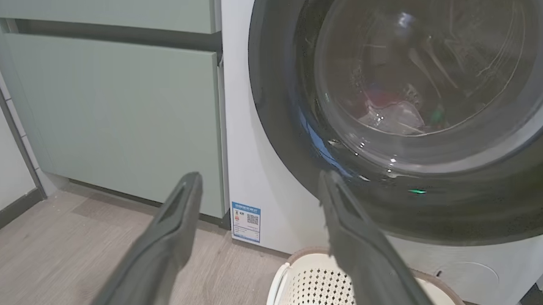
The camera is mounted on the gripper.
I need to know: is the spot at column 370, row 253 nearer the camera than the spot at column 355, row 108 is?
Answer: yes
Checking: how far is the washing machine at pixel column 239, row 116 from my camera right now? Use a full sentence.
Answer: In camera coordinates, the washing machine at pixel column 239, row 116 has a depth of 21 inches.
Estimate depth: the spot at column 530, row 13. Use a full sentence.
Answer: The spot at column 530, row 13 lies at roughly 13 inches from the camera.
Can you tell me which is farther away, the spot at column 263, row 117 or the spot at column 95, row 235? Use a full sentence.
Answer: Of the spot at column 263, row 117 and the spot at column 95, row 235, the more distant from the viewpoint is the spot at column 95, row 235.
